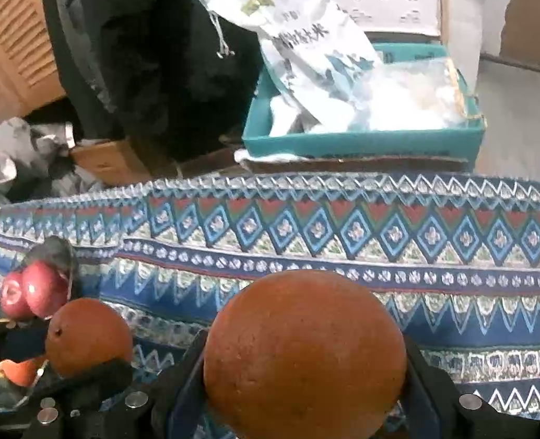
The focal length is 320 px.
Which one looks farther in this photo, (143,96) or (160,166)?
(160,166)

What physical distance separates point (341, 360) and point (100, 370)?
0.108 metres

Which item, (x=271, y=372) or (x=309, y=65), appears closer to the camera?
(x=271, y=372)

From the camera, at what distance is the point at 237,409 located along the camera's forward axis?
7.8 centimetres

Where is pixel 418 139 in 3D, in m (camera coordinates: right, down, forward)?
(0.199, -0.115, 0.399)

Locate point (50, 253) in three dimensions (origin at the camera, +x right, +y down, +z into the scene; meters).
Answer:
(-0.301, 0.036, 0.365)

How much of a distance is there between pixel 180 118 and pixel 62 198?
11.85 inches

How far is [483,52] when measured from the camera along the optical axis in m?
1.108

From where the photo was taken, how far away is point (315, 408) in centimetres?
7.1

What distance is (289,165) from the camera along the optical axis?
1.570ft

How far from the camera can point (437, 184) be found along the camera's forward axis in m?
0.291

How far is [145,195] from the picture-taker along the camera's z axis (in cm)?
41.0

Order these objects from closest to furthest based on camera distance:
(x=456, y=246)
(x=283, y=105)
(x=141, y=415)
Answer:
(x=141, y=415) → (x=456, y=246) → (x=283, y=105)

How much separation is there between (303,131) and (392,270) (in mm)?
318

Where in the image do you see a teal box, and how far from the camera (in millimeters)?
(363, 138), 417 millimeters

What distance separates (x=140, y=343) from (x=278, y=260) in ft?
0.525

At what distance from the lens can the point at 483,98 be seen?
957mm

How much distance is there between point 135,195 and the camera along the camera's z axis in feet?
1.374
